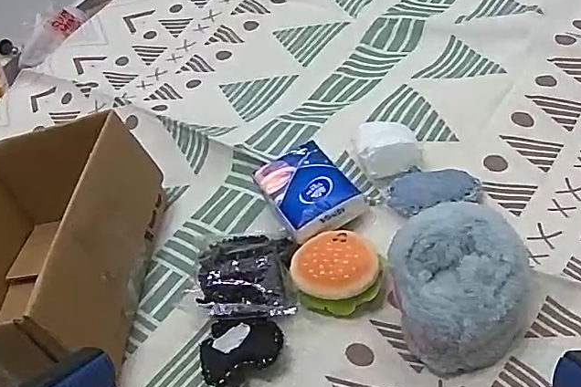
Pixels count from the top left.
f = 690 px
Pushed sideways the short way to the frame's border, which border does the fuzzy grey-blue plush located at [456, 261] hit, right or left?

Right

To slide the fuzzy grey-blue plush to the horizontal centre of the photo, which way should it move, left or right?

Left

